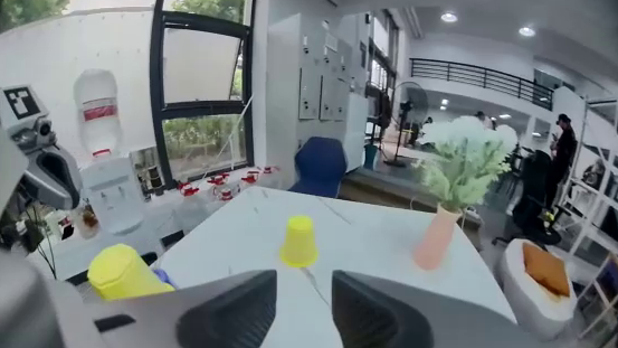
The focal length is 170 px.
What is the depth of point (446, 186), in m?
0.228
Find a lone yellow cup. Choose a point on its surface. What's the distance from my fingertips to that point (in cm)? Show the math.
Where the fingertips would meet: pixel (292, 266), depth: about 10.7 cm
Lone yellow cup: pixel (300, 241), depth: about 28.0 cm
Forward = object depth - fingertip depth = 28.0 - 10.7 = 17.3 cm
Right of the fingertips: about 0.2 cm
Down from the fingertips: about 3.9 cm
Distance = sqrt(forward^2 + right^2 + down^2) = sqrt(17.3^2 + 0.2^2 + 3.9^2) = 17.7 cm
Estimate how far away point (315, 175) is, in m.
1.427
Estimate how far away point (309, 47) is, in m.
1.177
